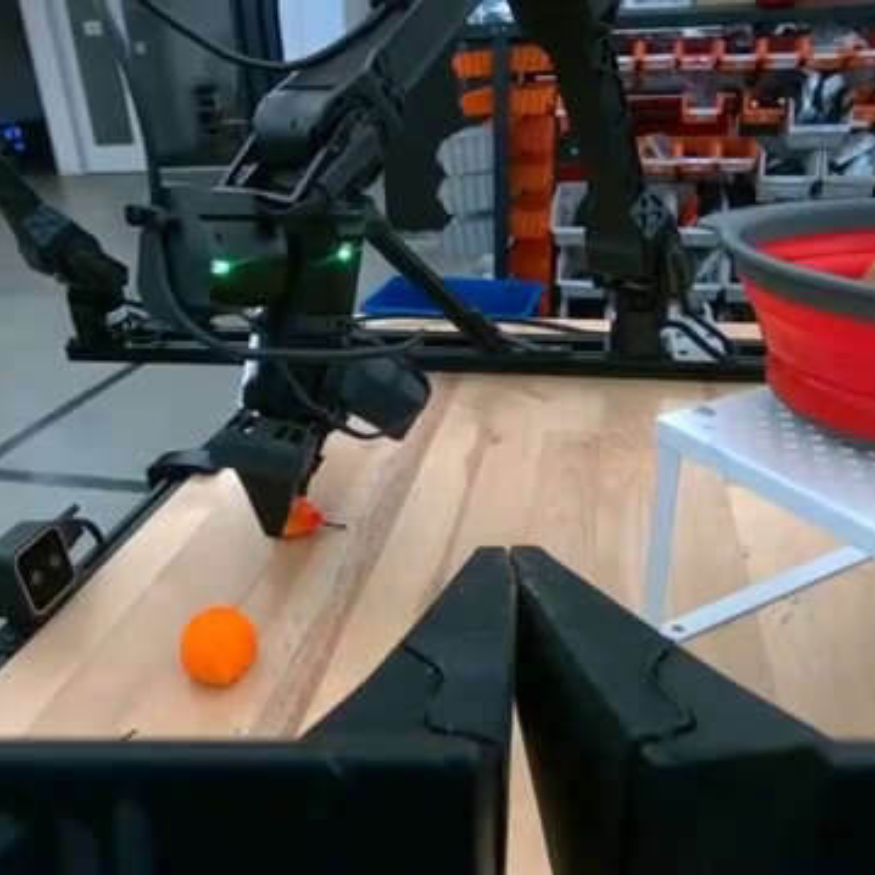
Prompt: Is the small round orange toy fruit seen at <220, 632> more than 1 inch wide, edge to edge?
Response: Yes

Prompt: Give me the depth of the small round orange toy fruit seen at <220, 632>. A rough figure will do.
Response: About 17 inches

